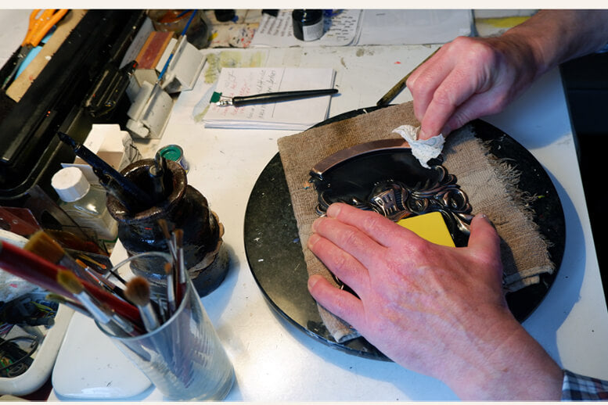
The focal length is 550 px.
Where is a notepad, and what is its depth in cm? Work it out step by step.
Location: (273, 109)
Edges: (209, 106), (332, 86)
Apparent size = √((332 − 209)² + (106 − 86)²) = 125 px
True size ≈ 15.1 cm
Distance = focal length × true size ÷ apparent size = 550 × 15.1 ÷ 125 = 66.4 cm
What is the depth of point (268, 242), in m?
0.521
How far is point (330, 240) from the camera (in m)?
0.477
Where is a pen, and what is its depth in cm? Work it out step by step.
Location: (276, 96)
Edges: (217, 102), (337, 91)
Apparent size = √((337 − 217)² + (102 − 91)²) = 121 px
True size ≈ 14.6 cm
Distance = focal length × true size ÷ apparent size = 550 × 14.6 ÷ 121 = 66.4 cm
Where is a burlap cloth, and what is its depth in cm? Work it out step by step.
Location: (458, 161)
Edges: (280, 154), (545, 241)
Apparent size = √((545 − 280)² + (241 − 154)²) = 279 px
True size ≈ 26.3 cm
Distance = focal length × true size ÷ apparent size = 550 × 26.3 ÷ 279 = 51.8 cm
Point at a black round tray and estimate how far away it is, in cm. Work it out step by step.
Location: (291, 264)
Edges: (249, 259), (561, 210)
Apparent size = √((561 − 249)² + (259 − 210)²) = 316 px
True size ≈ 29.2 cm
Distance = focal length × true size ÷ apparent size = 550 × 29.2 ÷ 316 = 50.8 cm
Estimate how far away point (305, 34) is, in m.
0.746
